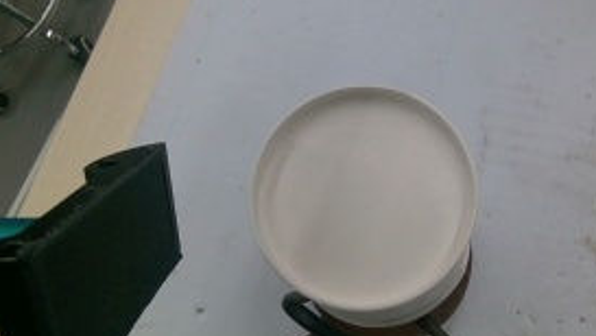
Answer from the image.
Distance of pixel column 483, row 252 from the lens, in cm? 29.3
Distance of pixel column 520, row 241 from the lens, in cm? 29.0
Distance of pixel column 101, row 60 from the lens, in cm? 40.4
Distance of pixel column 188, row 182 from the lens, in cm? 34.2
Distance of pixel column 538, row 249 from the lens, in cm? 28.6
